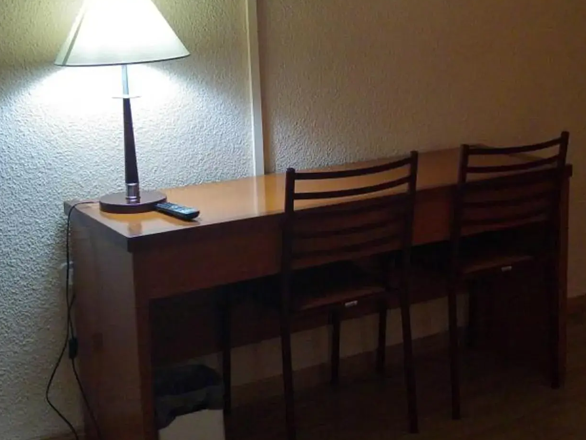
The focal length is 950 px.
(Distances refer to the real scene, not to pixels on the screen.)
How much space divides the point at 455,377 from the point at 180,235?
1.10 meters

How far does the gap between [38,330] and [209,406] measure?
2.03 feet

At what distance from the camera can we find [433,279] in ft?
10.6

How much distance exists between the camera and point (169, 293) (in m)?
2.67

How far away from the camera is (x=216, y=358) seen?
329cm

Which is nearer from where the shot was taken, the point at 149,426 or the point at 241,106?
the point at 149,426

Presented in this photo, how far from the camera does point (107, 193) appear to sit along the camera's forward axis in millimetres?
3002

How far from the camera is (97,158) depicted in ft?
9.85

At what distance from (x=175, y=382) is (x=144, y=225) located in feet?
1.82

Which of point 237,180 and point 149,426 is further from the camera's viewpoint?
point 237,180

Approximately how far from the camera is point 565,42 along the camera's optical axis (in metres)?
3.81

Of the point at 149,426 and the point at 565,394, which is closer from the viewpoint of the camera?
the point at 149,426

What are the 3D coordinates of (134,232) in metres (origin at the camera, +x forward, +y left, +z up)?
(2.58, 0.42, -0.03)

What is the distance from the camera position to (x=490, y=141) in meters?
3.73

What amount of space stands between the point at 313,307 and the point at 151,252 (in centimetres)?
54

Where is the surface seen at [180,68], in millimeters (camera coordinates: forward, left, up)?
(3063, 357, 488)

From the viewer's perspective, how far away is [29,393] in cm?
304

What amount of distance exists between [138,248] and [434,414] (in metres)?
1.24

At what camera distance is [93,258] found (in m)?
2.85

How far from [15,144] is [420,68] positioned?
1471 mm

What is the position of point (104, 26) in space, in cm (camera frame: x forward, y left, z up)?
(266, 52, 54)
